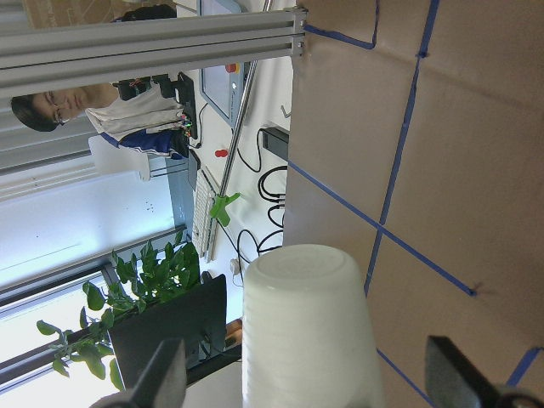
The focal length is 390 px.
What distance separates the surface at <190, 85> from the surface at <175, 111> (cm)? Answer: 40.5 cm
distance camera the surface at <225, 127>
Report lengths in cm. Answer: 108.5 cm
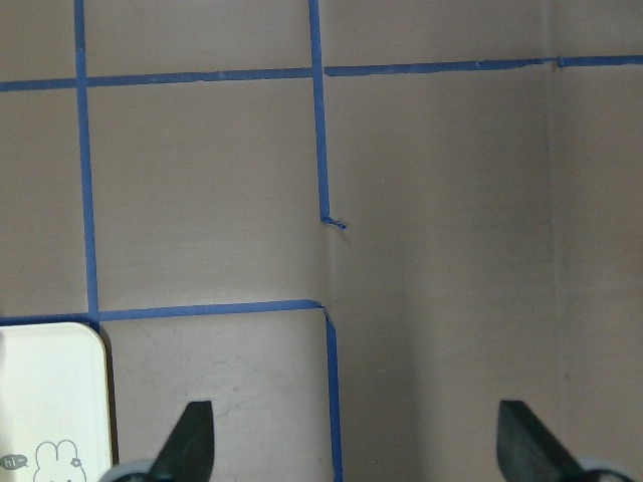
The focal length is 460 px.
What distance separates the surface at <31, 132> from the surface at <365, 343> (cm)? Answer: 40.4 cm
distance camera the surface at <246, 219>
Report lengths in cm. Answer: 47.8 cm
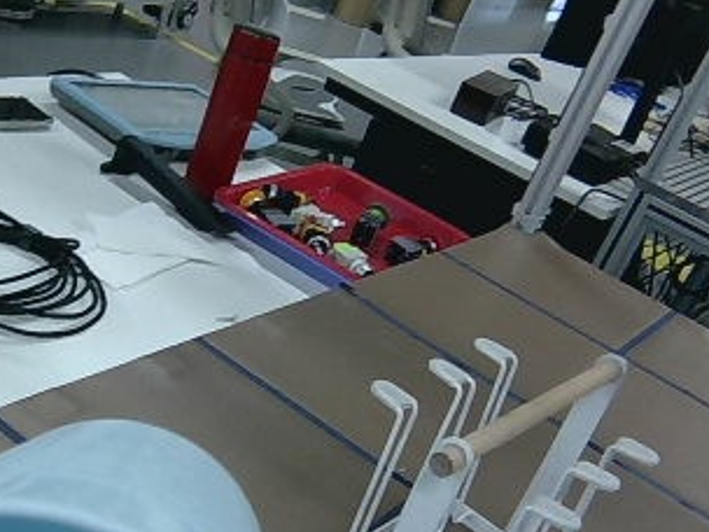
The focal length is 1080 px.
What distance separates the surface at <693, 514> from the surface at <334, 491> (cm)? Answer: 34.6 cm
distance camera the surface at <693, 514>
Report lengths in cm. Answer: 95.6 cm
